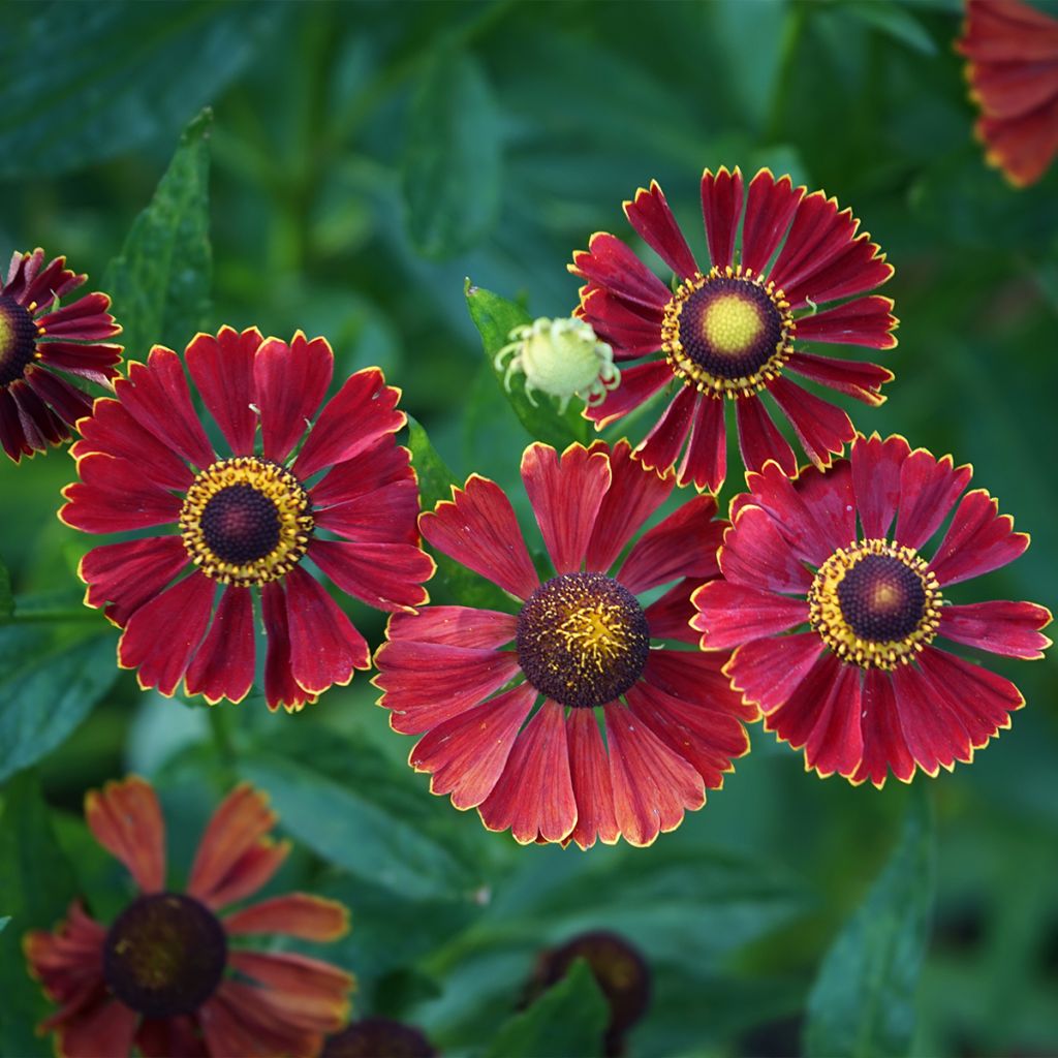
### Could a parallel gripper set to 3 cm close around the red daisy-like flower @ <568, 657>?
No.

### I'm curious how wide the red petal with yellow edge @ <535, 783> is.
1.0 cm.

### need width of the yellow pollen ring @ <878, 601>
1.9 cm.

### distance from camera to the green leaf @ <167, 254>?
34.9 cm.

### Tell me how far into the scene the red daisy-like flower @ <568, 657> sits, measured from the camera.
31.4 cm.

